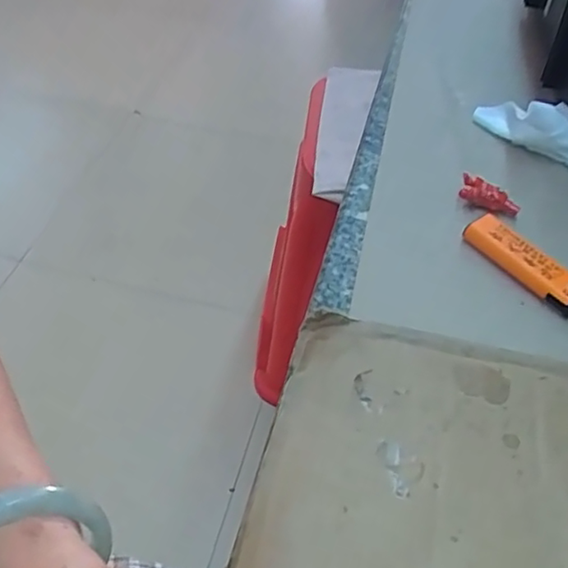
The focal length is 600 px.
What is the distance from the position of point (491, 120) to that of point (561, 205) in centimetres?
8.7

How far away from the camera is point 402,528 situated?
253 mm

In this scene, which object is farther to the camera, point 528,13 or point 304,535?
point 528,13

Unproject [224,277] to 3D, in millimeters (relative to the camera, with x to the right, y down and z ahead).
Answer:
(-202, -22, 2076)

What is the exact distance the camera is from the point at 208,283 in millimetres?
2038

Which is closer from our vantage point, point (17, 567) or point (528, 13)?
point (17, 567)

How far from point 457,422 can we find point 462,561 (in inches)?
2.49

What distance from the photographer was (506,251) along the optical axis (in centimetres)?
36.2

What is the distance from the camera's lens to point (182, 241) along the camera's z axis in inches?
80.74

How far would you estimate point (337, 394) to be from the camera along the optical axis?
0.292m

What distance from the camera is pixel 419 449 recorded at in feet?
0.900

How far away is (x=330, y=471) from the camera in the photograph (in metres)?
0.267

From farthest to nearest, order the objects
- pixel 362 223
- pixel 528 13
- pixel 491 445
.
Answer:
pixel 528 13 > pixel 362 223 > pixel 491 445

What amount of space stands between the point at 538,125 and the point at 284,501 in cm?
32.3

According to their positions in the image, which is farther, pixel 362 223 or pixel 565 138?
pixel 565 138

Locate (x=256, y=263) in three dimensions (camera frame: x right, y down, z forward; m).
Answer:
(-0.084, -0.063, 1.875)

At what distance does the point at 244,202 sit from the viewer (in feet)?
5.922

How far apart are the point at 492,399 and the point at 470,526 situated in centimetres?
6.6

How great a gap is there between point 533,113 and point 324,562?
34.1 cm

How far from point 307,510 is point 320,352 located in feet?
0.265

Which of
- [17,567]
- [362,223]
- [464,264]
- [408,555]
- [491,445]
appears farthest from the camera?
[464,264]

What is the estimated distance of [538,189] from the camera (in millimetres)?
477

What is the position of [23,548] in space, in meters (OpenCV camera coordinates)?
(-0.086, 0.087, 0.199)
